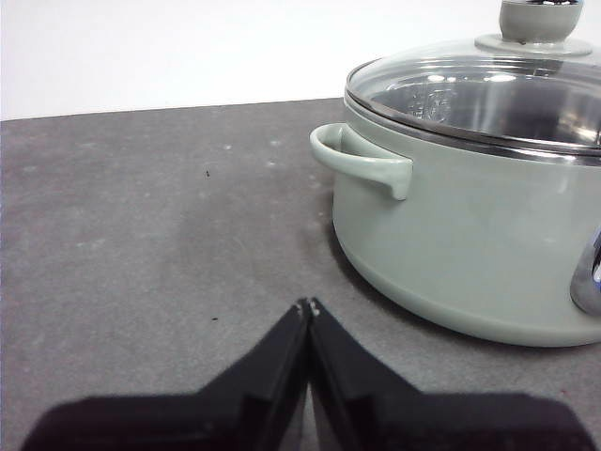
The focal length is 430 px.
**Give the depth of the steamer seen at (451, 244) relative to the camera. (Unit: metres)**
0.236

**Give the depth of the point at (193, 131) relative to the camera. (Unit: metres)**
0.637

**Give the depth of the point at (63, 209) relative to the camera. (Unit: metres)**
0.432

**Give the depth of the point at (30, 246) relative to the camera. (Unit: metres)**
0.376

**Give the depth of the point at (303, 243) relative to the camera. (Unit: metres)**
0.378

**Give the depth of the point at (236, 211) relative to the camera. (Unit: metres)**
0.429

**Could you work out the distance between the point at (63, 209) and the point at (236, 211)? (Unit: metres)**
0.174

